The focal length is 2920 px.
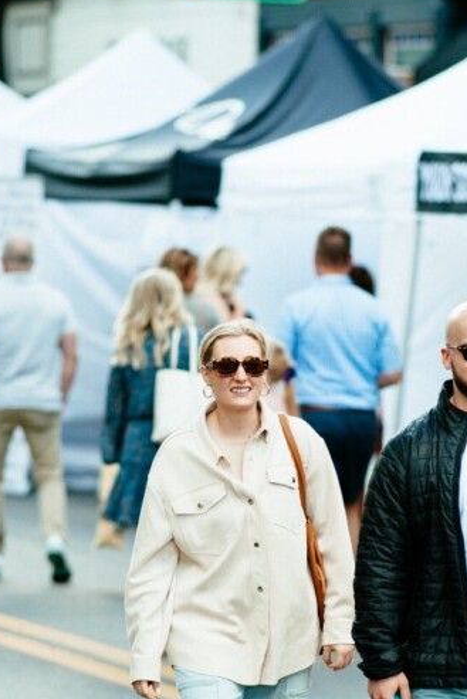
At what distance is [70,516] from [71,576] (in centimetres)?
408

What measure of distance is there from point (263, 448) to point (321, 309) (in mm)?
7224

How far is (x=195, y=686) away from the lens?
7585mm

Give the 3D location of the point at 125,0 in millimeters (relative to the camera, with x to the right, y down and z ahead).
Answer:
(-1286, -4169, 34932)

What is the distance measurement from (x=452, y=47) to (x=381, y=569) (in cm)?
1922

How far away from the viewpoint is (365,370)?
49.1 ft

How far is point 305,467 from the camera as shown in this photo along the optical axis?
7806 millimetres

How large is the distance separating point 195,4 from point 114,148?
12100 mm

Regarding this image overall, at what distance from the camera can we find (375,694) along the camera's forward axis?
7.18m

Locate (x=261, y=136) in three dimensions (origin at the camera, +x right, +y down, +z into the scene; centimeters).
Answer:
(19, -145, 1995)

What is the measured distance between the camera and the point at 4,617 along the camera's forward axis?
48.5ft

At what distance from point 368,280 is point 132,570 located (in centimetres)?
948

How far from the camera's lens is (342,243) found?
48.8ft

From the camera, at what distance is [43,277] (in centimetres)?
2334

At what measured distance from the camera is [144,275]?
1488 cm

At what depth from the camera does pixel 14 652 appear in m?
13.5

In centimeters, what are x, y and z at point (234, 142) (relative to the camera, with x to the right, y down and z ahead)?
(1, -141, 1988)

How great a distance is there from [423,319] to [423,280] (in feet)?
0.81
